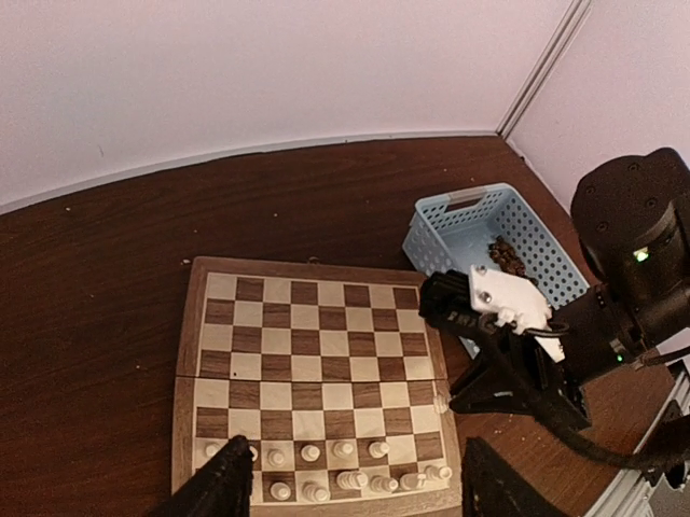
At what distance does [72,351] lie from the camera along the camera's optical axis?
31.2 cm

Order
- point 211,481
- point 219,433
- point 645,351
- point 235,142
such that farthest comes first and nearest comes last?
point 235,142
point 219,433
point 645,351
point 211,481

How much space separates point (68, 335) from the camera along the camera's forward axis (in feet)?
1.046

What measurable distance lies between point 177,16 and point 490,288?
0.458m

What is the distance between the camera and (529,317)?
19.3 cm

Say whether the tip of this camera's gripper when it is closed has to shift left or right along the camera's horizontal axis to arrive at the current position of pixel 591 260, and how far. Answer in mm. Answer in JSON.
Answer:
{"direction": "right", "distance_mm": 122}

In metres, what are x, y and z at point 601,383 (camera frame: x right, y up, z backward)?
(0.394, -0.184, -0.470)

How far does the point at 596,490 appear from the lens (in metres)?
0.367

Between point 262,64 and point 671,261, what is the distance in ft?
1.706

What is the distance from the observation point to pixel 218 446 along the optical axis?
288 millimetres

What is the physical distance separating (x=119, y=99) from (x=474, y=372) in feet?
1.730

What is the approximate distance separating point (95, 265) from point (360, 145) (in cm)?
46.9

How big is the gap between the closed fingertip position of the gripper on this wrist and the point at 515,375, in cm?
15.1

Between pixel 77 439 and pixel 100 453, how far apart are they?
31mm

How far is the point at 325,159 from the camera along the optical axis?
578 millimetres

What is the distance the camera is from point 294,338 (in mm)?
371

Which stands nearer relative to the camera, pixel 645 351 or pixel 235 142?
pixel 645 351

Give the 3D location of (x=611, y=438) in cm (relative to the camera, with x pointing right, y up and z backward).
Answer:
(39.4, -26.0, -41.8)

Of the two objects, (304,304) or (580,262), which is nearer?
(304,304)

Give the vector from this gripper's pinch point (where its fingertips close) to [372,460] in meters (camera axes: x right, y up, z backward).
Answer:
(0.016, -0.133, -0.227)

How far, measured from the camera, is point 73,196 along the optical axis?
16.38 inches

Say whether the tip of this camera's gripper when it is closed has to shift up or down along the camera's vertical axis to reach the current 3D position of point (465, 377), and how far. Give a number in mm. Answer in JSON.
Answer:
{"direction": "down", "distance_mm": 32}

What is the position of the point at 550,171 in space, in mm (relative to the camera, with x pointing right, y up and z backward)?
(476, 237, -776)

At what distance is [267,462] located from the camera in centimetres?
29.4

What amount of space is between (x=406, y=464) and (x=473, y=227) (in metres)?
0.390

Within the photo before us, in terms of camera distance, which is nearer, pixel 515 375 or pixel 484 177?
pixel 515 375

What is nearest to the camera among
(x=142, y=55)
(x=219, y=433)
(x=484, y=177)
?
(x=219, y=433)
